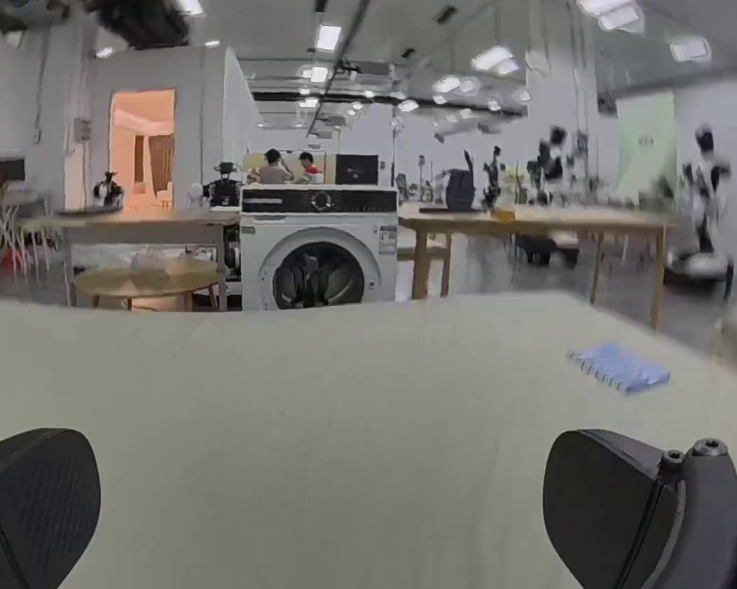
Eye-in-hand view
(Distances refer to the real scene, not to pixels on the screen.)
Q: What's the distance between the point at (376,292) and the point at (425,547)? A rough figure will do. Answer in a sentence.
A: Measured point to point, the point at (376,292) and the point at (425,547) are 127 cm apart.
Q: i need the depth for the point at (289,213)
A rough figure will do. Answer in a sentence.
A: From where the picture was taken, the point at (289,213) is about 136 cm away.
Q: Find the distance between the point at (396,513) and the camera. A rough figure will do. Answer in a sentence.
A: As far as I can tell, the point at (396,513) is 33 cm from the camera.
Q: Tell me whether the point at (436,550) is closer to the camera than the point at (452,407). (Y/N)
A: Y
